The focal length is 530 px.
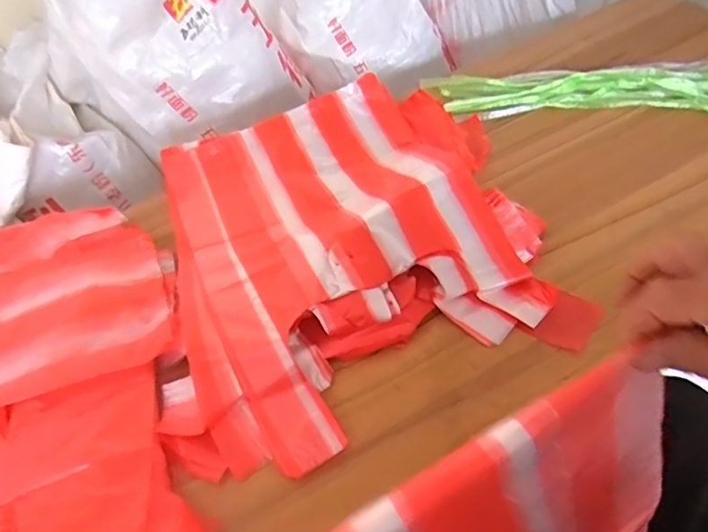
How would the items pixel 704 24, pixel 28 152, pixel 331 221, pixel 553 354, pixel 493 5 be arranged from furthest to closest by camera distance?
pixel 493 5
pixel 704 24
pixel 28 152
pixel 331 221
pixel 553 354

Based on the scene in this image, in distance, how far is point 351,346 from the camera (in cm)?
51.4

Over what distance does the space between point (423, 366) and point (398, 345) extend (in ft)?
0.114

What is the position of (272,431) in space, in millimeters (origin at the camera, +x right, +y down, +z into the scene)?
(-71, 145, 461)

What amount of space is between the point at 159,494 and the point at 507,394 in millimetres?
307

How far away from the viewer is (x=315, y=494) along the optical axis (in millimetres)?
443

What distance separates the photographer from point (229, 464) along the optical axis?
0.453 meters

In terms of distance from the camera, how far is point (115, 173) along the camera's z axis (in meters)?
0.804

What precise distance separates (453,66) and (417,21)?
0.148 metres

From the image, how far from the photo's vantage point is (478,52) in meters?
1.015

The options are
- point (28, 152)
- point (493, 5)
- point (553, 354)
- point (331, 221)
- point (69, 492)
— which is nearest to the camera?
point (69, 492)

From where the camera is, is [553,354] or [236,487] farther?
[553,354]

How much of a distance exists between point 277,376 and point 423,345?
0.145 m

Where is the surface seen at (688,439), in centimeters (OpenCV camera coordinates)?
(28.8, 14.9, 45.1)

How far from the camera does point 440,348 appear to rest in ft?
1.680

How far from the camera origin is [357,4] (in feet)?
2.994

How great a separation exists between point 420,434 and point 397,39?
28.02 inches

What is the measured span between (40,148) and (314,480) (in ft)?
1.963

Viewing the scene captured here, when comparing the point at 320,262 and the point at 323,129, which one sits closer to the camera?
the point at 320,262

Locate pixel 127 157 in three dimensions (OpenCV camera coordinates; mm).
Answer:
(-346, -164, 815)

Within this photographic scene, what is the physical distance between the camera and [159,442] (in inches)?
17.89

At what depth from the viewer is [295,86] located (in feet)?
2.915
